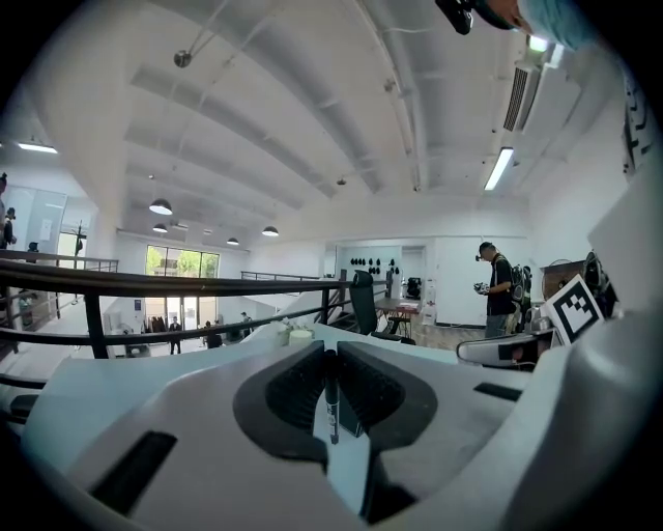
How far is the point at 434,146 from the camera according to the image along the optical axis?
7.749 feet

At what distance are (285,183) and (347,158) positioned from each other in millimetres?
2297

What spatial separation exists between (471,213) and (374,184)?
9.385 feet

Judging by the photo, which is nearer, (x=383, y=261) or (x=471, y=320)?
(x=471, y=320)

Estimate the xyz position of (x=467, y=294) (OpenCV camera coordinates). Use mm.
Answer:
(3312, 684, 3087)

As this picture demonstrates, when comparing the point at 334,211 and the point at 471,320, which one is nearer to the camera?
the point at 471,320

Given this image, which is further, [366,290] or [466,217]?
[466,217]

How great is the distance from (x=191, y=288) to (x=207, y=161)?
4542 mm

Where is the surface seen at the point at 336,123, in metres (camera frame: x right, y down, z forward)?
(0.088, -2.681, 2.365)

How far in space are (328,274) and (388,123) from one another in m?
5.32

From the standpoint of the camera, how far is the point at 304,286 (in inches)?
42.68

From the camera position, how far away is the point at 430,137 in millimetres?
2171

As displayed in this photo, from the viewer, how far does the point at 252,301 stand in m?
7.00

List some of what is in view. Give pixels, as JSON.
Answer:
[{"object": "pen", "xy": [333, 411]}]

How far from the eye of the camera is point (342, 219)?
17.360 ft

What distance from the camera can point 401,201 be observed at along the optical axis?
4.31m

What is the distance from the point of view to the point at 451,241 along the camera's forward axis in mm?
3483

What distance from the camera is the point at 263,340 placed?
2.185 ft
